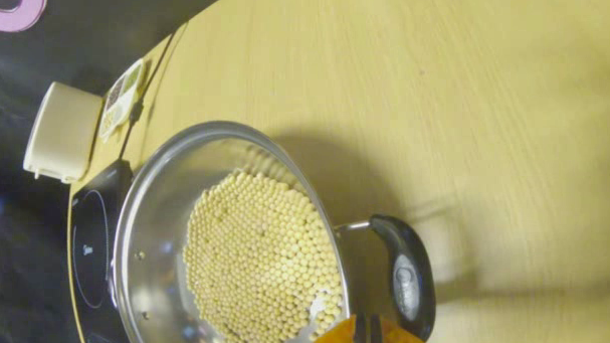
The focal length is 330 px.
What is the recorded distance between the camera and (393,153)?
0.24 m

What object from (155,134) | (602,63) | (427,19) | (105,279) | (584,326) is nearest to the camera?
(584,326)

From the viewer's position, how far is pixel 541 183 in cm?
17.3

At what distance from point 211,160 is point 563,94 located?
0.983ft

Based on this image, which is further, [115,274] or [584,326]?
[115,274]

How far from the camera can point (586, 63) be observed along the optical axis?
0.17 meters

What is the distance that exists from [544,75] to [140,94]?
2.091 ft

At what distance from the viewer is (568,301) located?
0.457 feet

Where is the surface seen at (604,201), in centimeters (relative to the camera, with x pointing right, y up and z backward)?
(19.4, -1.9, -14.3)

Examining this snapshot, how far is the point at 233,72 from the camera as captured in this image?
0.39 metres

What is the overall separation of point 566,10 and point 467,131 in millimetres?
179

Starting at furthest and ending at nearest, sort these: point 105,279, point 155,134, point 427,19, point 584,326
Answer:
point 155,134, point 105,279, point 427,19, point 584,326

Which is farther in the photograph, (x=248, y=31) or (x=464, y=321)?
(x=248, y=31)

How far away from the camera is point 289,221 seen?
0.26 m

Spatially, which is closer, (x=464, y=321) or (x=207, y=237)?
(x=464, y=321)

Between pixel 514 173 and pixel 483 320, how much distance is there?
0.12 m

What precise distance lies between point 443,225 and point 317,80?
197mm

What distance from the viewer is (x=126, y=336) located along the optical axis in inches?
12.92

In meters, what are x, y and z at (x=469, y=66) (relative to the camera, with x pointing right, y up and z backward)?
(0.129, 0.100, -0.226)

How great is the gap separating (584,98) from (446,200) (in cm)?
14.3

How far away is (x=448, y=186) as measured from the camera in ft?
0.69

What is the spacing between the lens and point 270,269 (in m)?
0.26

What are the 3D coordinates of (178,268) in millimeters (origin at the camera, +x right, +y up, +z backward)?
(-143, -115, -321)
